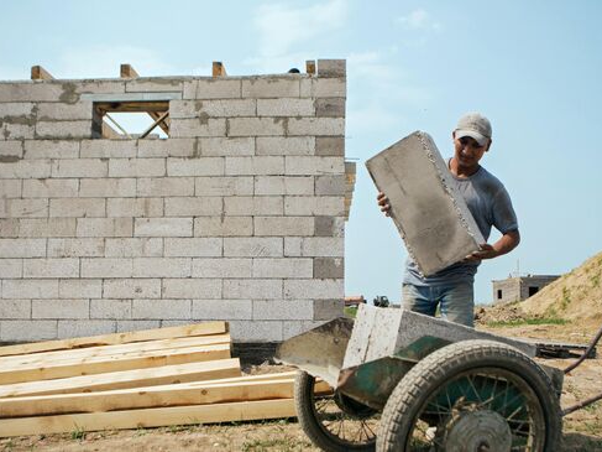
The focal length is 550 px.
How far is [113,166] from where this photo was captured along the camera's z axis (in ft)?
20.7

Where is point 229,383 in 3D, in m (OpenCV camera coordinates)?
(-0.51, 1.12, 3.95)

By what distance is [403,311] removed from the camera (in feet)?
7.20

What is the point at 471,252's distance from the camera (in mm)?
2737

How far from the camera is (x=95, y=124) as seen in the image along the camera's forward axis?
6494 mm

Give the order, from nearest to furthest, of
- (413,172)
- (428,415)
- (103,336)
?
(428,415) < (413,172) < (103,336)

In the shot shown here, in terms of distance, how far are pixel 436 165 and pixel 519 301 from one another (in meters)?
22.5

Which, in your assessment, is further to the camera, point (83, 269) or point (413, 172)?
point (83, 269)

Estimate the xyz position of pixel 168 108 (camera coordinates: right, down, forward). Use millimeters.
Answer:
(-1555, -1383, 6558)

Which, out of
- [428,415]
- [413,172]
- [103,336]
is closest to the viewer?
[428,415]

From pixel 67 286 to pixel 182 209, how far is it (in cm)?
150

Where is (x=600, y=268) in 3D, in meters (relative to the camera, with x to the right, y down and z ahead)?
(10.70, 1.50, 19.53)

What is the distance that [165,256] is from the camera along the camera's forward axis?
609cm

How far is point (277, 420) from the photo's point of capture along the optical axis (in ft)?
12.6

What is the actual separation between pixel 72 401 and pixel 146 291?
92.8 inches

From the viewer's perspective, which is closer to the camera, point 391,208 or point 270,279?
point 391,208

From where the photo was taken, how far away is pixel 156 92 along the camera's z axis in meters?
6.40

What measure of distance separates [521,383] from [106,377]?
313 centimetres

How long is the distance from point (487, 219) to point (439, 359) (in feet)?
4.18

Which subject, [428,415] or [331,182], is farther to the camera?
[331,182]

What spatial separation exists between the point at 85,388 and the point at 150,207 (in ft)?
8.47

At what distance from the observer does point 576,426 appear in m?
3.70

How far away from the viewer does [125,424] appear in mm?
3703
